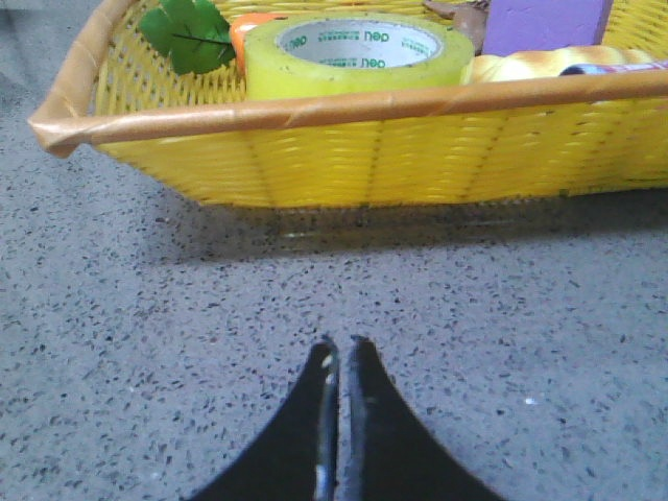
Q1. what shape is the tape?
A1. Round, like a thick ring

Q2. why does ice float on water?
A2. Ice is less dense than liquid water, so it floats.

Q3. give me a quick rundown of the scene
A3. A yellow woven basket with a brown rim sits on a speckled grey surface. It holds a roll of yellow-green tape, a purple block, something orange with a green leafy top and a few other items. Dark gripper tips reach in from the bottom of the view.

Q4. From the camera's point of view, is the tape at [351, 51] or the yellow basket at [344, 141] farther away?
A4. The tape.

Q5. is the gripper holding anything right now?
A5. No, the gripper is empty.

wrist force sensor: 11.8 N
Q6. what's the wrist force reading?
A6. The wrist force sensor reads 11.8 N.

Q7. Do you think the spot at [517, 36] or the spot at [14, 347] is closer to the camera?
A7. The spot at [14, 347].

